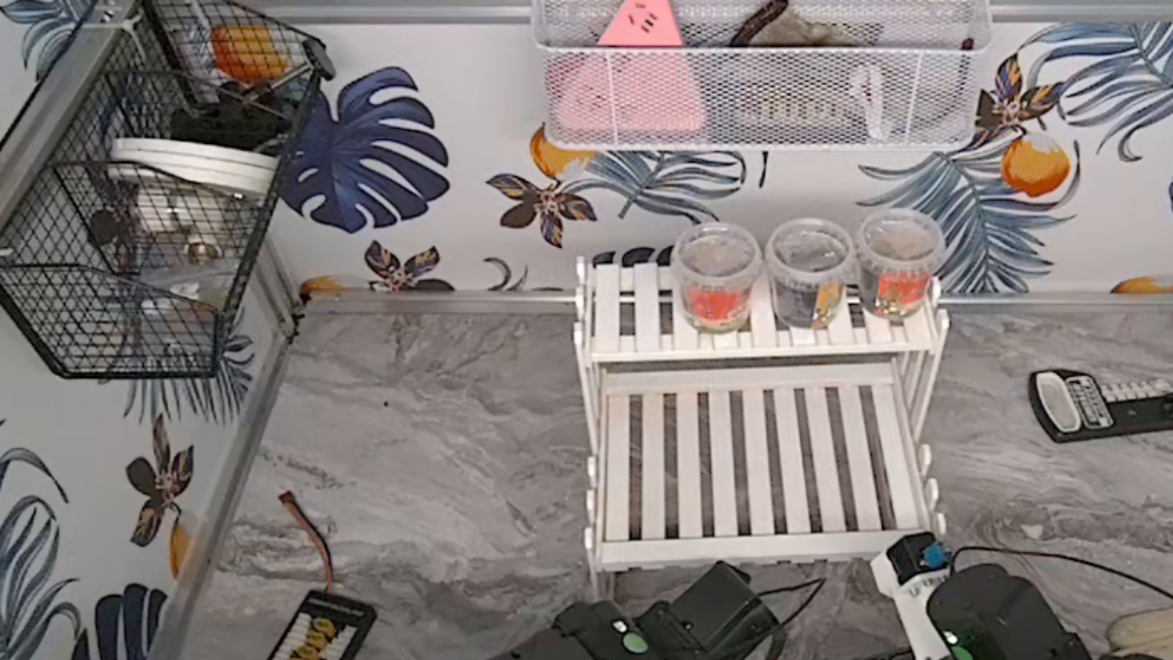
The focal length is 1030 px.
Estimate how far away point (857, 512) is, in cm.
90.0
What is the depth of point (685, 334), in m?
0.832
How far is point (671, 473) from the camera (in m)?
0.928
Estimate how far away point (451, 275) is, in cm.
127.4
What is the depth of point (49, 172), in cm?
78.3
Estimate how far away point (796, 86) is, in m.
0.966
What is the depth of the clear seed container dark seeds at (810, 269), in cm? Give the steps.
Actual size: about 9.1 cm
Endpoints: (810, 212), (810, 326)
Size in pixels = 326 - 212 = 114 px
Depth = focal length * actual size / size in pixels = 1030 * 9.1 / 114 = 82.2 cm
